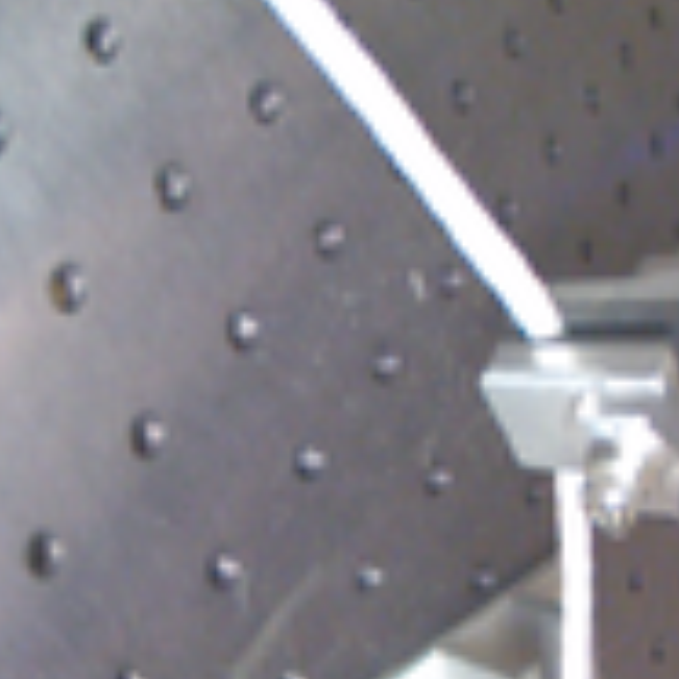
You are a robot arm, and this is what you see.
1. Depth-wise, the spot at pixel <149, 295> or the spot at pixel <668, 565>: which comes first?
the spot at pixel <149, 295>
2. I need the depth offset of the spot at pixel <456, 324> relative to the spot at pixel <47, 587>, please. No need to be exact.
6 centimeters
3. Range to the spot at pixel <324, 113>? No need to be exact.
16 centimeters
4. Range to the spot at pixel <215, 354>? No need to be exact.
15 centimeters
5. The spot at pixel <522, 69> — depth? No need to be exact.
20 centimeters
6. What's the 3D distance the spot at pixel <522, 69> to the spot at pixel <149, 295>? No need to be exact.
11 centimeters
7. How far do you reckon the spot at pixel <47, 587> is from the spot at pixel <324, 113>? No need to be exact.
9 centimeters
